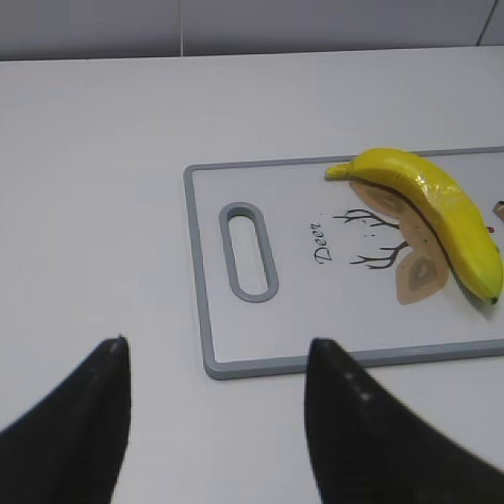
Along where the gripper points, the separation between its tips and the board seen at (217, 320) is 26.0cm.
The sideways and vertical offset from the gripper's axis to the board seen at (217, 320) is 0.3cm right and 13.0cm down.
